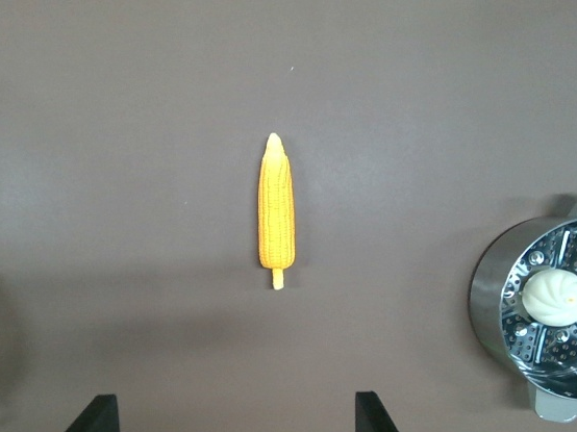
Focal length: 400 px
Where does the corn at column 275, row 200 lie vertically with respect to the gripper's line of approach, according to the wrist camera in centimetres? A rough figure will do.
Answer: 8 centimeters up
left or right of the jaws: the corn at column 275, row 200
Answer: Right
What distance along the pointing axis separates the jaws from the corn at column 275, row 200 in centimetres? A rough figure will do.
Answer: 37 centimeters
